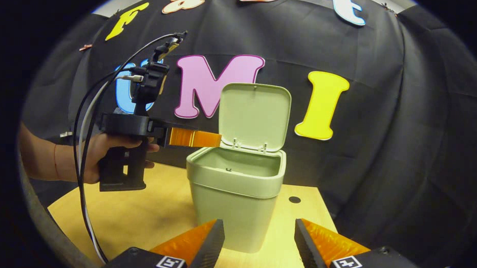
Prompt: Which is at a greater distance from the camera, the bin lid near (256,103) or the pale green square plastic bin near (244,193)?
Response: The bin lid.

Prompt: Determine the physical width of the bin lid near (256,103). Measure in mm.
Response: 193 mm.

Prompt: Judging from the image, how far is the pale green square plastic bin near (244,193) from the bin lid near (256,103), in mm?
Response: 268 mm.

